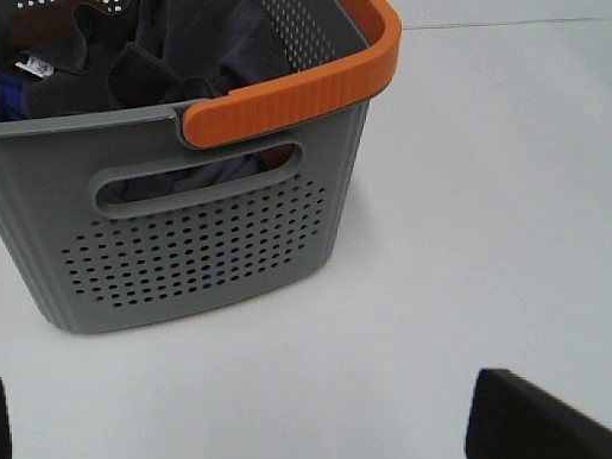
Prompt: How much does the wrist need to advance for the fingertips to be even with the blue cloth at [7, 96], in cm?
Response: 40.4 centimeters

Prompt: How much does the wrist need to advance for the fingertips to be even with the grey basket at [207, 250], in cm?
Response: 25.2 centimeters

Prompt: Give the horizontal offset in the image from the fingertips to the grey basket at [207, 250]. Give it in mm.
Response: left by 17 millimeters

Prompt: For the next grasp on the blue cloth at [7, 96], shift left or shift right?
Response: left

